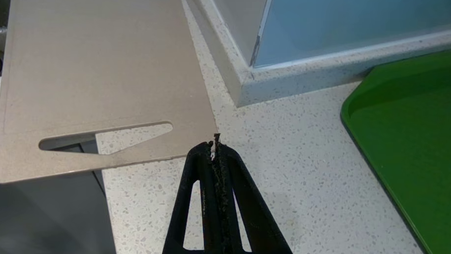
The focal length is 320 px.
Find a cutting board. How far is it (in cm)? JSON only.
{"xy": [103, 75], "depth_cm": 38.8}
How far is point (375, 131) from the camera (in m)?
0.359
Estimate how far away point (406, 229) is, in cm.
30.7
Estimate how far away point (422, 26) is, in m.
0.360
